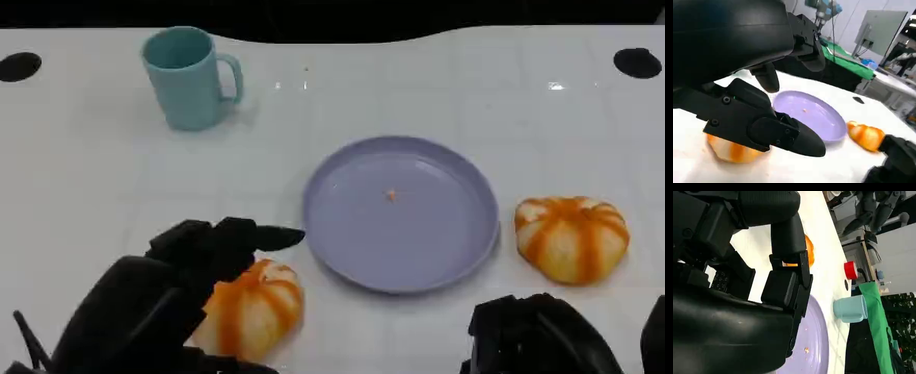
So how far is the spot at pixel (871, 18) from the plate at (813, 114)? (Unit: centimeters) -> 146.7 centimetres
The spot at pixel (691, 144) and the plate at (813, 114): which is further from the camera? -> the plate at (813, 114)
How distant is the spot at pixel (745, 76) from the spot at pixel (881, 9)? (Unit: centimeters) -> 220.4 centimetres
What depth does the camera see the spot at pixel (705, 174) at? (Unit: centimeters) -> 19.3 centimetres
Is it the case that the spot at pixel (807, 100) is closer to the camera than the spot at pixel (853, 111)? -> yes
